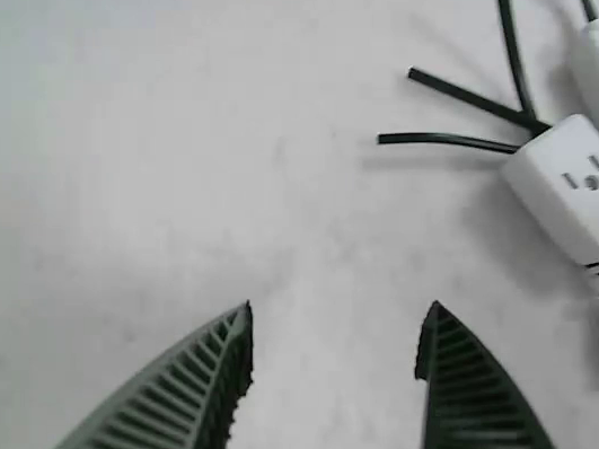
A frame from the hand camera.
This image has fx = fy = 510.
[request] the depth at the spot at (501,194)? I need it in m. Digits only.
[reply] 0.211
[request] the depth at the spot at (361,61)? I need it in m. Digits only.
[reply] 0.234
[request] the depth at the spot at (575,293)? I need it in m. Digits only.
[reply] 0.197
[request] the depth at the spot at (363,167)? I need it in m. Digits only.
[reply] 0.219
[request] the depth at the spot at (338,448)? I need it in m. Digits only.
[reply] 0.188
